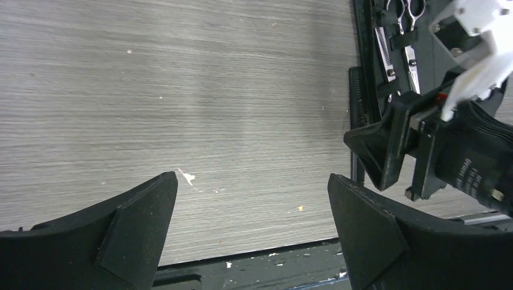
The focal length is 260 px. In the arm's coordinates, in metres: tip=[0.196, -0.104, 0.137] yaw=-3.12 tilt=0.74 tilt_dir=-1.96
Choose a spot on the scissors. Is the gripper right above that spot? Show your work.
Scissors: at (414, 17)
Spot straight below the gripper: (210, 139)
Error right in the image ≈ 0.241 m
Error up in the image ≈ 0.133 m
Image right, in the arm's axes = (cos(yaw), sin(yaw)) = (cos(-3.12), sin(-3.12)) = (-1.000, -0.022)
Image up, in the arm's axes = (-sin(yaw), cos(yaw)) = (0.022, -1.000)
Move = error right × image right + error up × image up = 0.241 × (-1.000, -0.022) + 0.133 × (0.022, -1.000) = (-0.238, -0.138) m
Goal = tip + move = (0.196, -0.104) + (-0.238, -0.138) = (-0.042, -0.242) m
Distance to move = √((-0.238)² + (-0.138)²) = 0.275 m
Lined up (within 0.02 m)? 0.275 ≥ 0.02, so no
